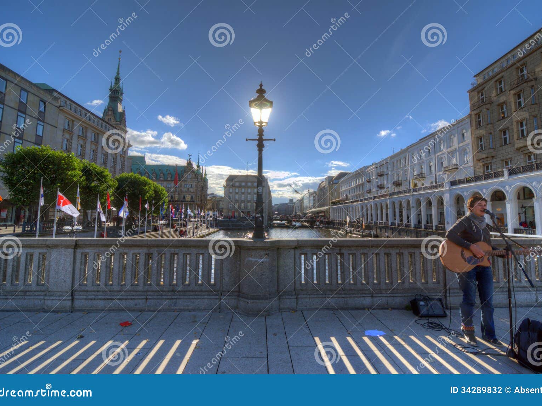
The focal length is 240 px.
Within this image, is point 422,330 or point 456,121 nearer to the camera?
point 422,330

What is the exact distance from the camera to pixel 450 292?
16.6 ft

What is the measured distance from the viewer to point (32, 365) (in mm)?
3084

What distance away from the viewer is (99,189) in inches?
1325

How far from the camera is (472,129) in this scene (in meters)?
32.8

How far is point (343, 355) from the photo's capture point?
3.32 meters

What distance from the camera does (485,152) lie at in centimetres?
3030

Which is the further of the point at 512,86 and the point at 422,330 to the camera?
the point at 512,86

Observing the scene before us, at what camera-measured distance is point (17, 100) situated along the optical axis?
34.0 metres

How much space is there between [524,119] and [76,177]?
169 feet

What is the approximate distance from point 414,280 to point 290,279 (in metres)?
2.76

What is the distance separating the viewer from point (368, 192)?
68.8 m

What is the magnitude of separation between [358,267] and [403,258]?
3.46 ft

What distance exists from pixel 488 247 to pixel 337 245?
2.54 m

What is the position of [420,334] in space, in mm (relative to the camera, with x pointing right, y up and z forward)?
(2543, -2238, 3968)

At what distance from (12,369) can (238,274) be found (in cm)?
340

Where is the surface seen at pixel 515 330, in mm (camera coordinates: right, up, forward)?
(3726, -1945, 3528)

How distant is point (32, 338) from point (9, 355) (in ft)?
1.80

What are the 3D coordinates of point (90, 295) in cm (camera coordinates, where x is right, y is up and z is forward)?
(-379, -196, 504)

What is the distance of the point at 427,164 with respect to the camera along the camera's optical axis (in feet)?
144

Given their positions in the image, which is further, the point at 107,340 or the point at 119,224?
the point at 119,224

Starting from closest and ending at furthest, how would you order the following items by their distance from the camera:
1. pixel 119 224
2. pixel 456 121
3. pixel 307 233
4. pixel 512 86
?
pixel 512 86, pixel 456 121, pixel 119 224, pixel 307 233
